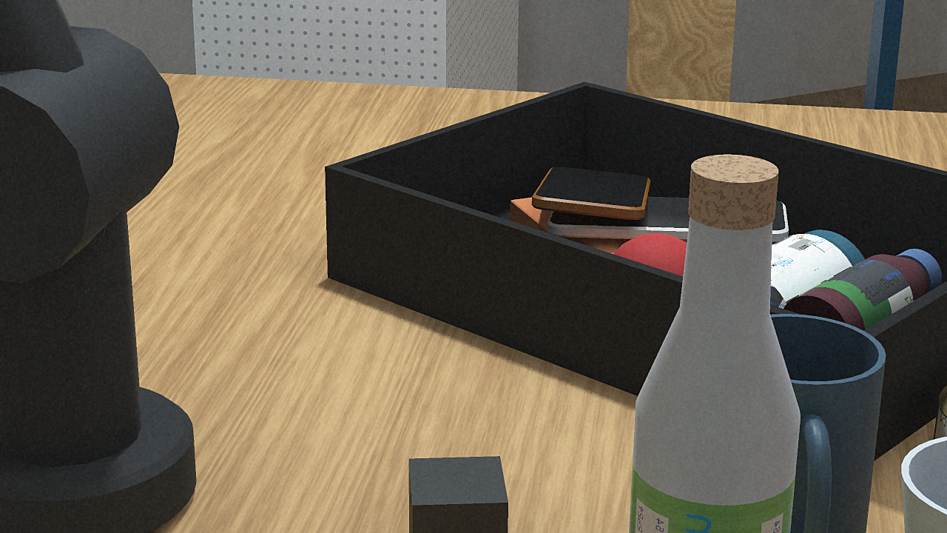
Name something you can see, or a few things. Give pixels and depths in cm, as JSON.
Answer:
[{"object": "phone", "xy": [592, 193], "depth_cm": 108.8}]

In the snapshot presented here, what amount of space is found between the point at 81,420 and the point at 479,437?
0.215 metres

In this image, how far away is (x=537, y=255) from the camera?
962mm

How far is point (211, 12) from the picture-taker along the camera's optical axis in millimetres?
2180

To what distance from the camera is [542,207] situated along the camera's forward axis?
105.6cm

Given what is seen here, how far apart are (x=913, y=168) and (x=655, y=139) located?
200 millimetres

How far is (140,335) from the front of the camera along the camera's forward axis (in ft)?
3.305

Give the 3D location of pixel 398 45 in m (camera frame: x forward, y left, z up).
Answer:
(2.161, 0.095, 0.280)

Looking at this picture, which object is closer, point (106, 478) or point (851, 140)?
point (106, 478)

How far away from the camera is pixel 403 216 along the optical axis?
1.027 meters

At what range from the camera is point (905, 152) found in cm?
133.5

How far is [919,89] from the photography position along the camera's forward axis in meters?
4.611

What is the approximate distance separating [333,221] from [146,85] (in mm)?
305

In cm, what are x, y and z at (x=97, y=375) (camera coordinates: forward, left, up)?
(78.2, 17.2, -5.0)

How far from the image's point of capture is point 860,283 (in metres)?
0.909

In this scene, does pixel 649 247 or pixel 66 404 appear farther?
pixel 649 247

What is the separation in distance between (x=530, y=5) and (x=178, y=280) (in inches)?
121.07

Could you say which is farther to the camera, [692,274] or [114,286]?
[114,286]
